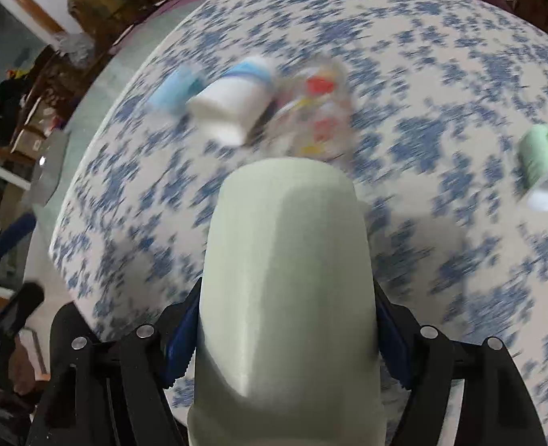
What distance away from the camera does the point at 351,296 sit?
7.9 cm

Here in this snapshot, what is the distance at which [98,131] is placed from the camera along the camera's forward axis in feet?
1.308

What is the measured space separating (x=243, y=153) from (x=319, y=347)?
208 mm

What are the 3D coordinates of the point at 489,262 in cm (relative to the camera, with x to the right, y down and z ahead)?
(16.9, 3.2, 13.8)

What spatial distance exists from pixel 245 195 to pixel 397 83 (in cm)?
22.5

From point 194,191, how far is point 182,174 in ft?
0.107

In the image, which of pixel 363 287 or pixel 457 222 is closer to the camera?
pixel 363 287

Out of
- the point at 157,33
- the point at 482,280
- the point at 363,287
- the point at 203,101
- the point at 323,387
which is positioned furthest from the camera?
the point at 157,33

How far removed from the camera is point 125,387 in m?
0.049

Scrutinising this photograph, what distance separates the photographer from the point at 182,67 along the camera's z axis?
0.253 metres

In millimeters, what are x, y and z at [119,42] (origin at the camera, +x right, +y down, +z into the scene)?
(-957, -1076, 974)

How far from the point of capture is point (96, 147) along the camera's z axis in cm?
37.6

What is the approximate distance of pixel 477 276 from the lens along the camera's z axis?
0.140 meters

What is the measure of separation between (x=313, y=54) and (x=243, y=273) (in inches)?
11.35

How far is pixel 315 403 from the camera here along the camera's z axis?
61mm

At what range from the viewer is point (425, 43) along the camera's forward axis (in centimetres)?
20.9

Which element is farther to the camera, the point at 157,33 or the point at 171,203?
the point at 157,33

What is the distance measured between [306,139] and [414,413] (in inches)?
8.61

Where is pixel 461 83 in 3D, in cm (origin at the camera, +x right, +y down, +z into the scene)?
(20.5, -15.5, 18.1)

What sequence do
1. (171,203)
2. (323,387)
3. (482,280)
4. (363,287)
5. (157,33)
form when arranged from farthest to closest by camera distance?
(157,33)
(171,203)
(482,280)
(363,287)
(323,387)

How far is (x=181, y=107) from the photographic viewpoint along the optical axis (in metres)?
0.266

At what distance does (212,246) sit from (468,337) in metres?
0.191

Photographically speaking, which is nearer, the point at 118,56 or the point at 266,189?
the point at 266,189
